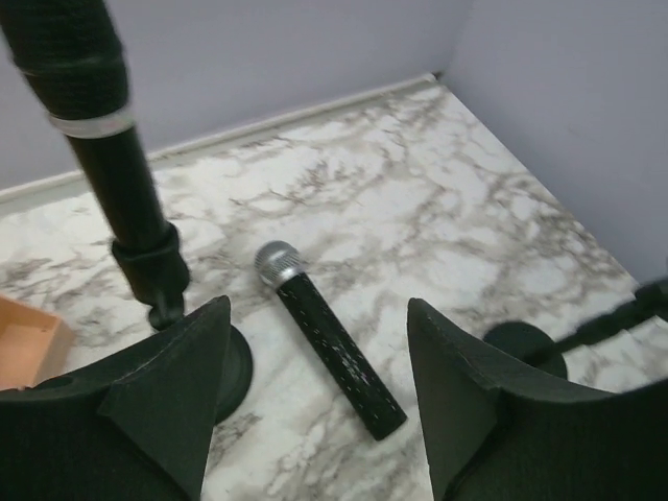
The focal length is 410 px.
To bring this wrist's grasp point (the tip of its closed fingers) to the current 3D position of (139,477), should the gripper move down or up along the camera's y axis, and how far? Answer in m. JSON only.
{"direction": "down", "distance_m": 0.025}

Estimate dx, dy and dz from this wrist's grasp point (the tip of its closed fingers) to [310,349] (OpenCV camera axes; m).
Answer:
(-0.022, 0.082, 0.292)

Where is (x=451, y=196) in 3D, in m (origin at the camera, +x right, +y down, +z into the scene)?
(0.168, -0.087, 0.604)

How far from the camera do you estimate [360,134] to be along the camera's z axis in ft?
2.066

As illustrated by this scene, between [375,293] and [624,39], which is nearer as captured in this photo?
[375,293]

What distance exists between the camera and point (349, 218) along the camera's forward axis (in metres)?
0.543

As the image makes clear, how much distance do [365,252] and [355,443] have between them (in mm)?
224

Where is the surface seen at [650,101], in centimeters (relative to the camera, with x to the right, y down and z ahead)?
(40.8, -20.1, 52.7)

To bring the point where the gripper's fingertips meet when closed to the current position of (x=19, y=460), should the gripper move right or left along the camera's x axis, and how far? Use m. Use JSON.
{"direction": "left", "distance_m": 0.036}

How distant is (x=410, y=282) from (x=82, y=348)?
0.364 m

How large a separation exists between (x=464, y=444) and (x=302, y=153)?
0.540 metres

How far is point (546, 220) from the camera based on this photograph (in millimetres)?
622

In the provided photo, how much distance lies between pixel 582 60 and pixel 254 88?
1.527 feet

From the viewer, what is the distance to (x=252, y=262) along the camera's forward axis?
47.9 centimetres

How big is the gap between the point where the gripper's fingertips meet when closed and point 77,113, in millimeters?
145

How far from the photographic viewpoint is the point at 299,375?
0.425 m

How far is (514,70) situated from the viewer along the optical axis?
2.179 feet

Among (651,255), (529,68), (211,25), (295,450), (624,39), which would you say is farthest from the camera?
(529,68)

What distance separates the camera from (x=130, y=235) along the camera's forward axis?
24.3 centimetres

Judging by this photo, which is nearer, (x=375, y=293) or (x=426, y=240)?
(x=375, y=293)

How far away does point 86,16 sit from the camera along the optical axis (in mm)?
168

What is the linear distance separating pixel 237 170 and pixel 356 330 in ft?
0.862

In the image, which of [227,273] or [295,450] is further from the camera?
[227,273]

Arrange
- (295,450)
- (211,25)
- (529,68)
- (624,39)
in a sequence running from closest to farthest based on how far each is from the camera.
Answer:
(295,450)
(211,25)
(624,39)
(529,68)

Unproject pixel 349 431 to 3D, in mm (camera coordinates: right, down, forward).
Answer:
(12, 176, 408)

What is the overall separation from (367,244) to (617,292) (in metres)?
0.372

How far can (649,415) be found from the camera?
3.8 cm
